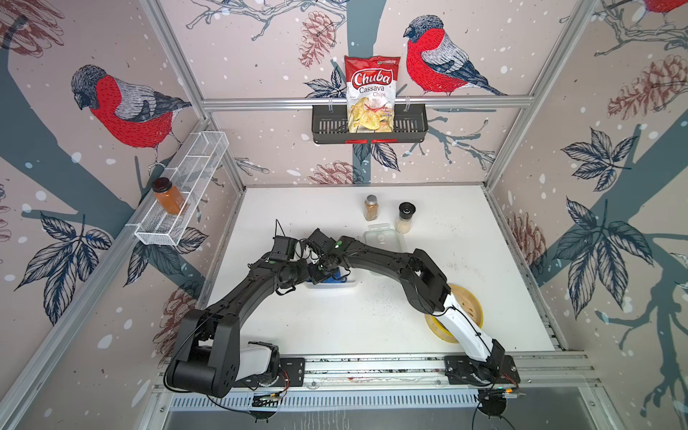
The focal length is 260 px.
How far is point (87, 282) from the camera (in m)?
0.541
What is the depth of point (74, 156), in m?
0.543
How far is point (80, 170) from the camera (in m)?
0.556
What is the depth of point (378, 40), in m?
0.830
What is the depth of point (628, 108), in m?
0.638
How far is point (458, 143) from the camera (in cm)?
114.2
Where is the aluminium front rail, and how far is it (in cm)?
(581, 366), 76.5 cm
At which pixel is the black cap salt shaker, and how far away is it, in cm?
(406, 210), 98.8 cm
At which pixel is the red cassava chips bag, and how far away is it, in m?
(371, 81), 0.865 m
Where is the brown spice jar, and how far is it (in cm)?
(371, 205), 104.0 cm
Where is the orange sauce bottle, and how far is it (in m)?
(167, 196), 0.670 m
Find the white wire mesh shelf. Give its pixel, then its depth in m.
(191, 170), 0.853 m
